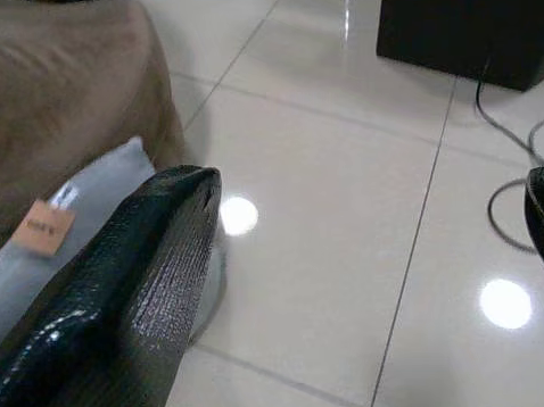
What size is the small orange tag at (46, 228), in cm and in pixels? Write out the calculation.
Real span ≈ 4.4 cm
Edges: (25, 217), (64, 238)
Span in pixels = sqrt((64 - 25)^2 + (238 - 217)^2) = 44 px
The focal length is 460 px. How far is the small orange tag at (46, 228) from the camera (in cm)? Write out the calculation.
Depth = focal length * real span / span in pixels = 460 * 4.4 / 44 = 46.0 cm
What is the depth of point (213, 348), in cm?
74.1
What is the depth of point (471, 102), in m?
1.06
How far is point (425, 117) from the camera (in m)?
1.03
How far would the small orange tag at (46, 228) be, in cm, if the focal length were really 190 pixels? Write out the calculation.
Depth = focal length * real span / span in pixels = 190 * 4.4 / 44 = 19.0 cm
